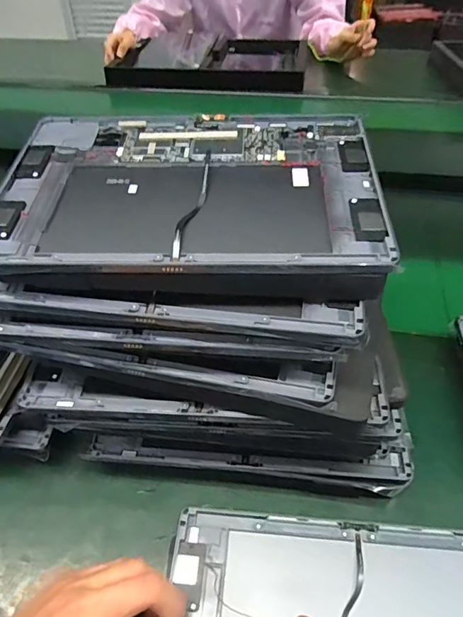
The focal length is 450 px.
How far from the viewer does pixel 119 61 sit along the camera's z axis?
99.2cm

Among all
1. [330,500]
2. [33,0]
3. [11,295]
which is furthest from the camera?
[33,0]

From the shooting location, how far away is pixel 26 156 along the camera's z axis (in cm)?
33.6

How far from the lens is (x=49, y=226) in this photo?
290 millimetres

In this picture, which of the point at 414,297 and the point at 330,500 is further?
the point at 414,297

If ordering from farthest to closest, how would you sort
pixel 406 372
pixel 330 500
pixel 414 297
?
pixel 414 297 > pixel 406 372 > pixel 330 500

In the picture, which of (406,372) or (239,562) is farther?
(406,372)

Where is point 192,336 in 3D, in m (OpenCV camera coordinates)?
(-0.024, 0.017, 0.283)

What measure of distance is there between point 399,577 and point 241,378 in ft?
0.57

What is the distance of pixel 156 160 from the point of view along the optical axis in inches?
12.97

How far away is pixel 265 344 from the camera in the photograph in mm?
279

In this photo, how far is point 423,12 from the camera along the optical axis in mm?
2226

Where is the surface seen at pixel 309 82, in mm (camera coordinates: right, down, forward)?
(191, -553, 1112)

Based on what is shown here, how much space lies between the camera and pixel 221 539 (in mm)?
326

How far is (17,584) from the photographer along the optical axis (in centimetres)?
33.4

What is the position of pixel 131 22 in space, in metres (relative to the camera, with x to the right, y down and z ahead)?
(-0.238, -0.678, 1.079)

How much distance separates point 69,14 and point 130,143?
8.390 feet

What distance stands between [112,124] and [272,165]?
5.28 inches

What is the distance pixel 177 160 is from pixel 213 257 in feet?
0.35

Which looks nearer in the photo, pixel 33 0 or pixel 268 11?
pixel 268 11

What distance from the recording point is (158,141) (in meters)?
0.34

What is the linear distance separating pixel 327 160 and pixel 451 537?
0.28m

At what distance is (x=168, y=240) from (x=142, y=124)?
0.454ft
